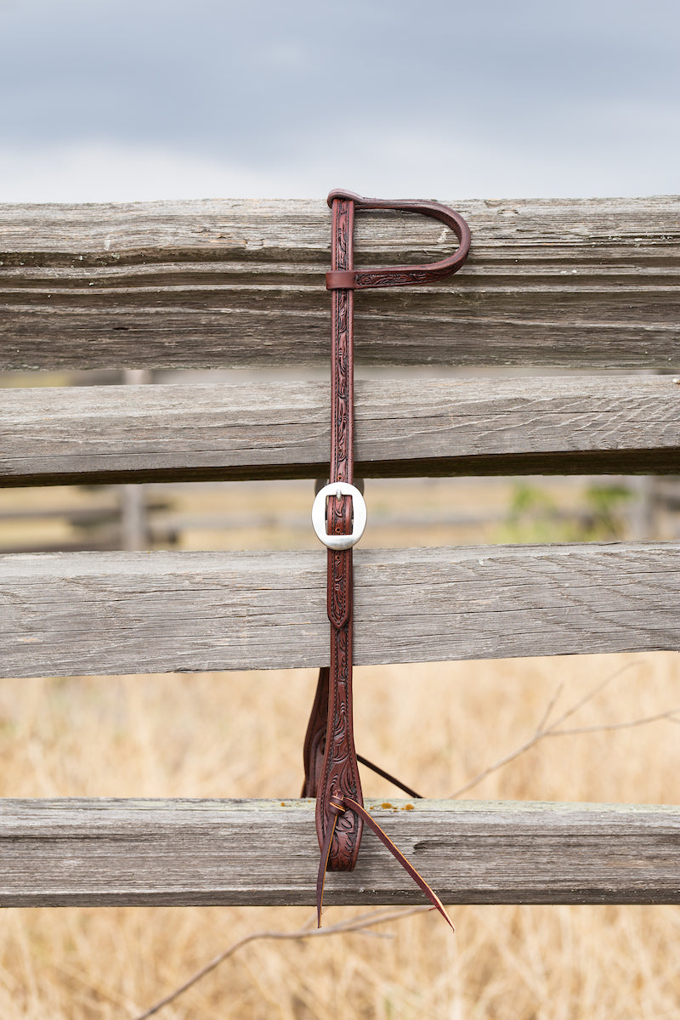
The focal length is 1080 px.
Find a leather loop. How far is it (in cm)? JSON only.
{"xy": [402, 270], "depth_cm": 75.0}
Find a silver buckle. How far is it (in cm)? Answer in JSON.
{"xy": [354, 515], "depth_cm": 73.9}
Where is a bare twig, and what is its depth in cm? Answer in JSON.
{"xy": [571, 731], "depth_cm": 104.7}
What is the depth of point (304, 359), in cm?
79.6
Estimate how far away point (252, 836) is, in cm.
78.5
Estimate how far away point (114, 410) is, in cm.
78.3
